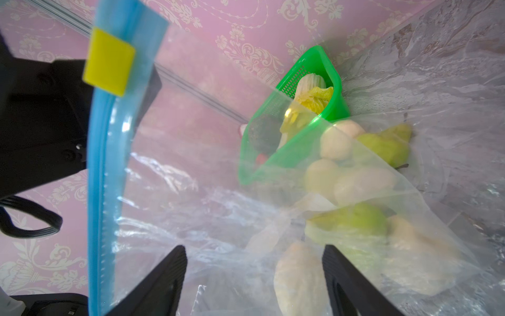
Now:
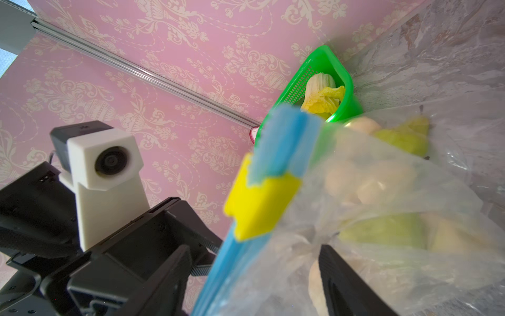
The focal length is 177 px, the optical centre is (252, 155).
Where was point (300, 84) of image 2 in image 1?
[292, 84]
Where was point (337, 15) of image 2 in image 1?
[333, 16]
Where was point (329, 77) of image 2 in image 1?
[321, 79]
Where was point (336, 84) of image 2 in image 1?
[326, 86]
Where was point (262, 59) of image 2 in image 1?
[255, 53]
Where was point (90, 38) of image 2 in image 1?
[75, 10]
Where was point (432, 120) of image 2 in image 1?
[414, 128]
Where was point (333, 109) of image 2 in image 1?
[320, 109]
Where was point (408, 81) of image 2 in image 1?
[395, 88]
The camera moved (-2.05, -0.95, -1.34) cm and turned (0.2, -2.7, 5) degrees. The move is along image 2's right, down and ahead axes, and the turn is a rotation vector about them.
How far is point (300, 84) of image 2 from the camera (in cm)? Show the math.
Same point in image 1: (292, 84)
Lens distortion: small, but non-square pixels can throw off triangulation
Estimated depth ≈ 56.3 cm
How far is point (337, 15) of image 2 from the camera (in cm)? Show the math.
Same point in image 1: (333, 16)
Lens distortion: small, but non-square pixels can throw off triangulation
Estimated depth ≈ 43.1 cm
